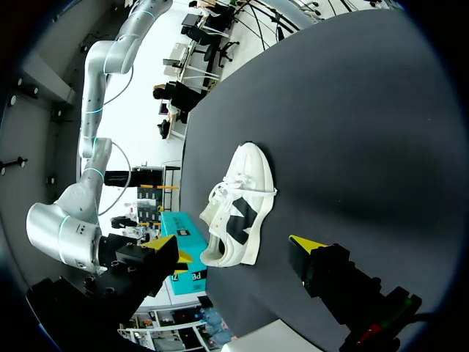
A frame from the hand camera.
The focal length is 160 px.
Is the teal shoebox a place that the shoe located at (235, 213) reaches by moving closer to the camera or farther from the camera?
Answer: farther
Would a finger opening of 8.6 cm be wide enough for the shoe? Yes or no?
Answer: no
